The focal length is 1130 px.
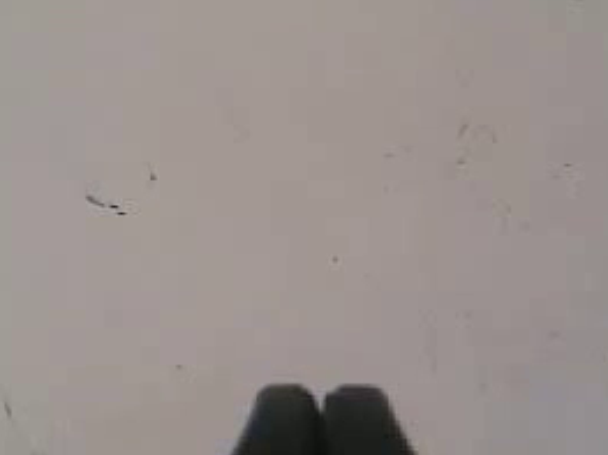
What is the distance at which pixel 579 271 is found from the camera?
304 millimetres

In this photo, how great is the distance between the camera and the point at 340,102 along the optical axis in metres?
0.35

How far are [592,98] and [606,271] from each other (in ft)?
0.23

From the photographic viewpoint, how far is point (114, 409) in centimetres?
27.8

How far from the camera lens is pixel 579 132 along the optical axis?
341mm

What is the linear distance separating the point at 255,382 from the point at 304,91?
11.0 centimetres

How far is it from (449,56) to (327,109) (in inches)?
1.86

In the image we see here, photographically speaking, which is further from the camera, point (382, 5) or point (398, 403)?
point (382, 5)

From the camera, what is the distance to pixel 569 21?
14.83 inches

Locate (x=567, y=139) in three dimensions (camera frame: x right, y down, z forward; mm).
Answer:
(79, -26, 339)

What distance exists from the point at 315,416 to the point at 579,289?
204 millimetres

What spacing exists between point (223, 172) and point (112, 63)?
0.209 ft

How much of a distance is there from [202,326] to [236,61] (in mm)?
108

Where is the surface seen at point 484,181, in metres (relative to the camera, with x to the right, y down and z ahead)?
(0.052, -0.013, 0.328)

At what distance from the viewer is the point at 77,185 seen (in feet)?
1.08

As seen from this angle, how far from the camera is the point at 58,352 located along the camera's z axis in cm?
28.9

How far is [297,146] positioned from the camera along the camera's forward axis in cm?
33.8

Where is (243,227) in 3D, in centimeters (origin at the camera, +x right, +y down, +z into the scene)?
(-1.7, 0.0, 31.7)

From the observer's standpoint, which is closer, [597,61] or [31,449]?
[31,449]

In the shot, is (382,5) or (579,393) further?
(382,5)

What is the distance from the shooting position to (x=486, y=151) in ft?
1.10
